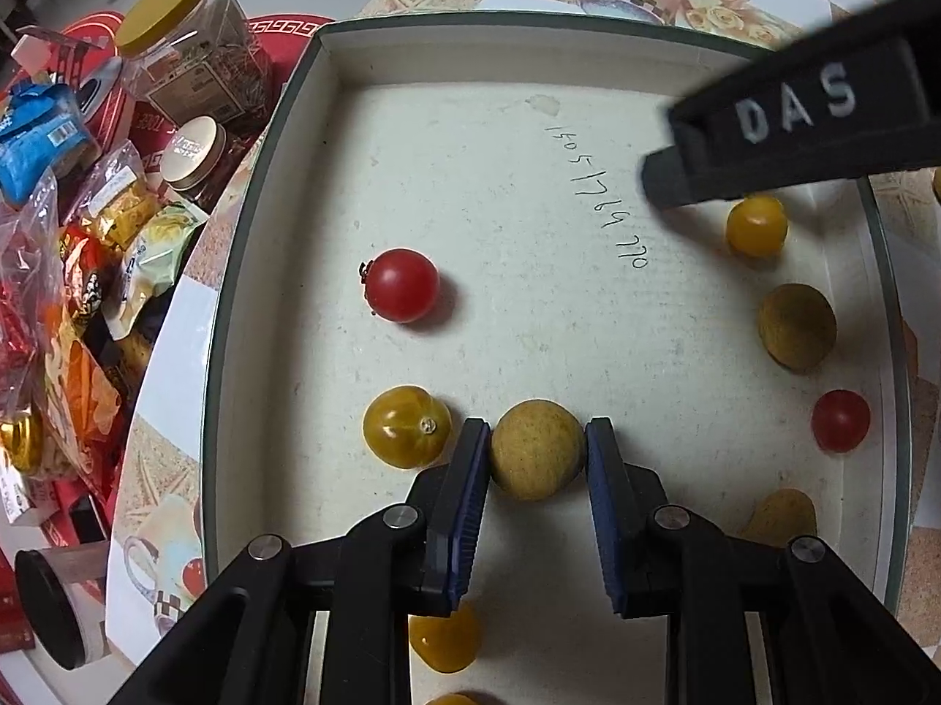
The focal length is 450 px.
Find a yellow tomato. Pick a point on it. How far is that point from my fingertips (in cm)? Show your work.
Where the fingertips would meet: pixel (537, 433), depth ≈ 13.1 cm
Yellow tomato: pixel (406, 421), depth ≈ 11.0 cm
Ahead = object depth − fingertip depth = 11.0 − 13.1 = -2.1 cm
Right of the fingertips ≈ -3.3 cm
Down from the fingertips ≈ -0.8 cm
Total distance = √(ahead² + right² + down²) = √((-2.1)² + (-3.3)² + (-0.8)²) = 4.0 cm
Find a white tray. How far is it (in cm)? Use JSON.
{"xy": [422, 134], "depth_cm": 15.8}
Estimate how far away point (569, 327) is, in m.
0.140
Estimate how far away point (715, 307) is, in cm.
14.4
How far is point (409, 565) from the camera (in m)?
0.069
